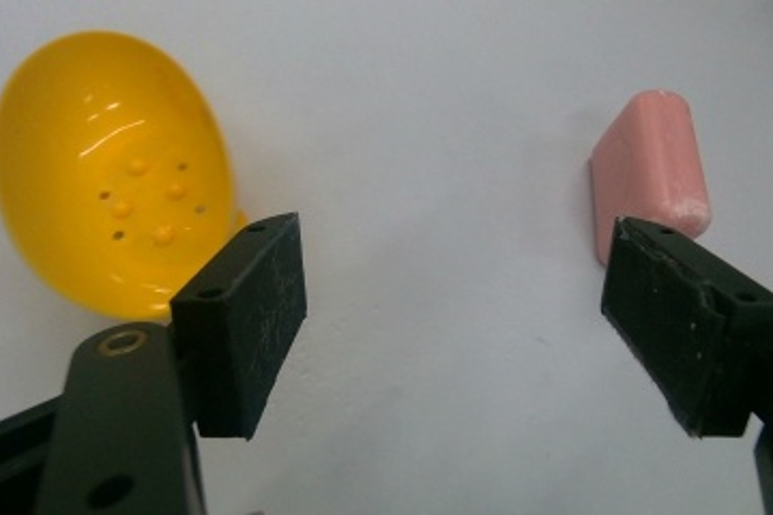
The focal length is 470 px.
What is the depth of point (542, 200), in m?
0.248
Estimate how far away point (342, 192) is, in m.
0.231
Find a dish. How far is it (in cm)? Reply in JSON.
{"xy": [110, 170], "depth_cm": 19.0}
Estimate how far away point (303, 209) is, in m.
0.223
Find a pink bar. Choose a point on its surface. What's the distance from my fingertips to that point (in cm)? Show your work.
Where the fingertips would meet: at (445, 237), depth ~ 10.8 cm
Pink bar: at (651, 162), depth ~ 20.2 cm
Forward = object depth - fingertip depth = 20.2 - 10.8 = 9.4 cm
Right of the fingertips ~ 9.4 cm
Down from the fingertips ~ -3.7 cm
Straight-line distance = sqrt(forward**2 + right**2 + down**2) = sqrt(9.4**2 + 9.4**2 + (-3.7)**2) = 13.8 cm
